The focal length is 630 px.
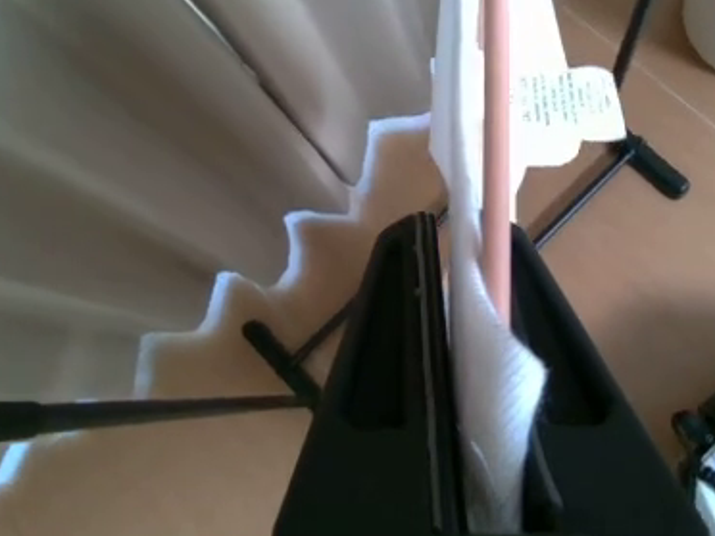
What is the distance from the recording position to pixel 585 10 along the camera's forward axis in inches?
48.74

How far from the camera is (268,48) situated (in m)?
0.796

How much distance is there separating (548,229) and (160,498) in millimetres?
926

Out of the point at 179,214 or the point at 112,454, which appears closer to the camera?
the point at 179,214

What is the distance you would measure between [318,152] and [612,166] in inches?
21.57

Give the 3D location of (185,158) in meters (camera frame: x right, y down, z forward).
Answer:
(-0.240, -0.155, 0.903)

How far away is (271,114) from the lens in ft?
2.920

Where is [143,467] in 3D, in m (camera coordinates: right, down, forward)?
(-0.429, 0.403, 1.301)

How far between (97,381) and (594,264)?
0.943m

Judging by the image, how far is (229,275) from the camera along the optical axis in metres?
1.326

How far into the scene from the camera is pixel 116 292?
39.48 inches

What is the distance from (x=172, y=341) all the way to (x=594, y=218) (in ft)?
2.884

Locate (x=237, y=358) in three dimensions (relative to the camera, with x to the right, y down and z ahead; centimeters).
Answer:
(-23.8, 18.1, 128.5)

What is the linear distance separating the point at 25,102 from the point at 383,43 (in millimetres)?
517

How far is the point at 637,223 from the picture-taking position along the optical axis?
1131mm

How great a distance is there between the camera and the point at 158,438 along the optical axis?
130.3 cm

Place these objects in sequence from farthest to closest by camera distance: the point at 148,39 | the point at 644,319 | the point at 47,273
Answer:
the point at 644,319, the point at 47,273, the point at 148,39

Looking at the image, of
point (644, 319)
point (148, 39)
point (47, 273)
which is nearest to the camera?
point (148, 39)

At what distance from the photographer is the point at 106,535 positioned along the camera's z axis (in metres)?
1.293

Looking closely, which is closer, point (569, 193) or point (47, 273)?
point (47, 273)

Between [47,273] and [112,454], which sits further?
[112,454]

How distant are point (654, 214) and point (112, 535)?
4.021 feet

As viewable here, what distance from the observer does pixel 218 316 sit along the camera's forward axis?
1.314m
